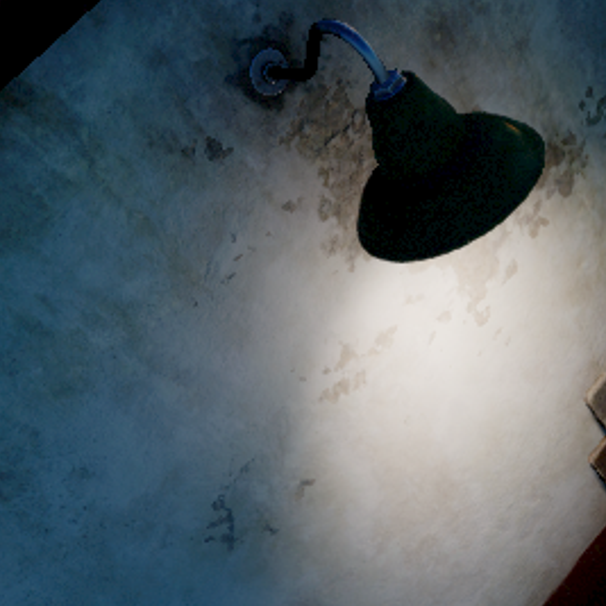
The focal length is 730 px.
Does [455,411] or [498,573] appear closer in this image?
[455,411]

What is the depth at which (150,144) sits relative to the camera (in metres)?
1.82

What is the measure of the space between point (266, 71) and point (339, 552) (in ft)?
5.42

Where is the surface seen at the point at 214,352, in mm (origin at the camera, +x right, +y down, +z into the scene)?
(-253, 149, 2077)

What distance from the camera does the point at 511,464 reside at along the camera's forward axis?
295 cm

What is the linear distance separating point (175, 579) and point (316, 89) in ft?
5.01

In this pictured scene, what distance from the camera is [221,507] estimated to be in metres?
2.24

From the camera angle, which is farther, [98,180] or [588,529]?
[588,529]

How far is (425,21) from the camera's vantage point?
2.13m

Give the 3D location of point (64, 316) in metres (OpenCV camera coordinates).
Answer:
(-0.60, 0.04, 1.83)

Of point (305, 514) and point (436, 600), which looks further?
point (436, 600)

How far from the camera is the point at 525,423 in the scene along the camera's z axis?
9.56 ft

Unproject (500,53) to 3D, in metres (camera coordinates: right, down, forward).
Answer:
(0.62, -0.77, 2.31)

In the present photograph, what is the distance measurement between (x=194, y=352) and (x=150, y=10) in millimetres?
879

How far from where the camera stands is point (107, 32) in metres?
1.70

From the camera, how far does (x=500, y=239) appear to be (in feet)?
8.34

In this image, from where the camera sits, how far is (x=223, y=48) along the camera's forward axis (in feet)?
6.07

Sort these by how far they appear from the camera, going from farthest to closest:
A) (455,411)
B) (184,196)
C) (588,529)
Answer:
(588,529) → (455,411) → (184,196)

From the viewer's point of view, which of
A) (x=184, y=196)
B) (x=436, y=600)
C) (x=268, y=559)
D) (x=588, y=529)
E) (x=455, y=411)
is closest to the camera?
(x=184, y=196)

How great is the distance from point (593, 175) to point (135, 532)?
2023mm

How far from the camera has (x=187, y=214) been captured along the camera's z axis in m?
1.92

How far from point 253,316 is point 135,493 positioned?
613mm

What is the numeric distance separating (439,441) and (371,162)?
1.10 metres
